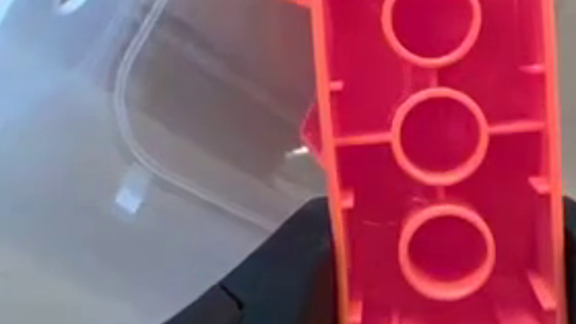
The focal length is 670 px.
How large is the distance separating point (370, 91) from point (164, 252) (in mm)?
91

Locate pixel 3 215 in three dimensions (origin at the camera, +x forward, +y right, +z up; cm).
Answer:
(16.2, -6.4, -1.2)

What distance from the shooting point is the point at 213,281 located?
173 millimetres

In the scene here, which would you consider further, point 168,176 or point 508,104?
point 168,176

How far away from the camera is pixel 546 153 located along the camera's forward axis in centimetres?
8.7

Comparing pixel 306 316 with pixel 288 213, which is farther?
pixel 288 213

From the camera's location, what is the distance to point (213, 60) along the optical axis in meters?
0.159

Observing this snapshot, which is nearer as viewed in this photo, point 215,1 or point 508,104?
point 508,104

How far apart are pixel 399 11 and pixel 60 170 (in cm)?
10.0

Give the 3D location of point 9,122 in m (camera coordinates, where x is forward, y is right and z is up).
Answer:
(0.157, -0.061, 0.009)

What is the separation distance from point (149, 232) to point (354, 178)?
8.5 cm

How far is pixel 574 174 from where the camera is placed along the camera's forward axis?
17.9 cm

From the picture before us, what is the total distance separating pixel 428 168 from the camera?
9.1cm

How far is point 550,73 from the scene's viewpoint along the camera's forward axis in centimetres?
8.5

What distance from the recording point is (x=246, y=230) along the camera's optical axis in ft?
0.559

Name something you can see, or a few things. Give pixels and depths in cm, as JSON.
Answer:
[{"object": "orange-red block", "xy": [436, 133], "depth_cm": 9.1}]

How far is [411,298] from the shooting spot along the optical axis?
3.76 inches
